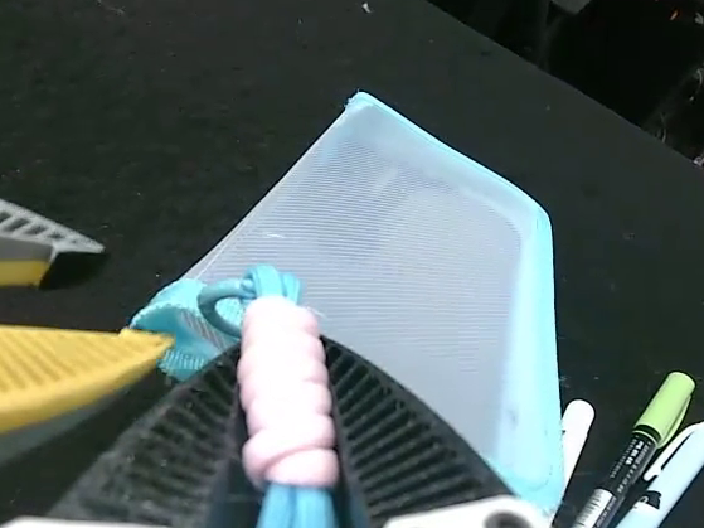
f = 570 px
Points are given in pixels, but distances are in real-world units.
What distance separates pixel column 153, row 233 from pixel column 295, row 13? 8.5 in
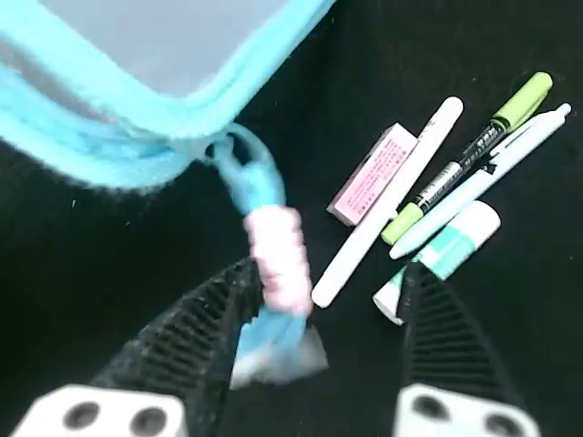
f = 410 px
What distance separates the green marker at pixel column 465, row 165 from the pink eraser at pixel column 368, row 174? 2.4 in
